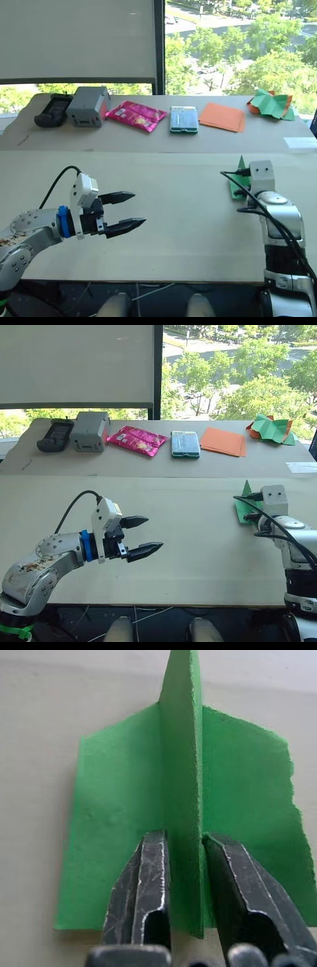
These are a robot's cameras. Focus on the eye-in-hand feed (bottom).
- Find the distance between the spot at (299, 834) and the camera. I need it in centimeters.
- Around 10.1 cm.
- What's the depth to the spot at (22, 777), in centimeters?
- Around 11.2 cm.
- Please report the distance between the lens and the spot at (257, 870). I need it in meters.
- Around 0.069 m.
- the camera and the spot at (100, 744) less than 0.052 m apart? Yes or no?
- No.
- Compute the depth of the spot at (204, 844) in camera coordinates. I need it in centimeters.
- Around 8.7 cm.
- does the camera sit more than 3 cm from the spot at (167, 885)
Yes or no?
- Yes.
